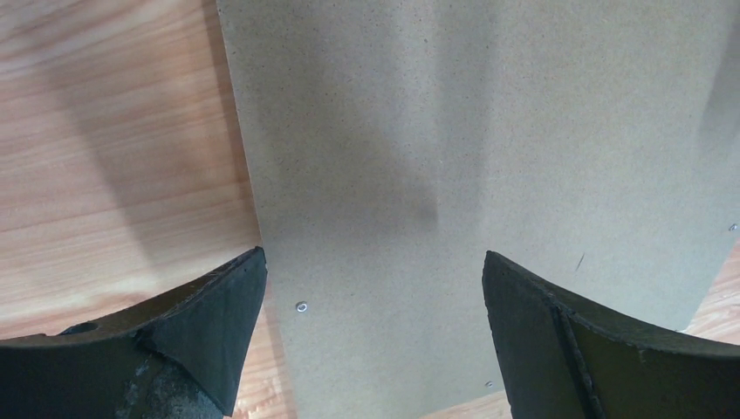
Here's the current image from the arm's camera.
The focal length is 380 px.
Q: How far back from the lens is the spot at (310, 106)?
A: 5.4 inches
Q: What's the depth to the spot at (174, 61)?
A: 4.6 inches
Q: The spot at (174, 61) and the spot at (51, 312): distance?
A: 4.4 inches
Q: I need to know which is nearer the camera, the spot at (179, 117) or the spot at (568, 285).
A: the spot at (179, 117)
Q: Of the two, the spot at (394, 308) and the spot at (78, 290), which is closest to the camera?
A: the spot at (78, 290)
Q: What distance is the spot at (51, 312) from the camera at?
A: 5.8 inches
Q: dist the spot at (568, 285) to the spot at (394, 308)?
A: 4.4 inches
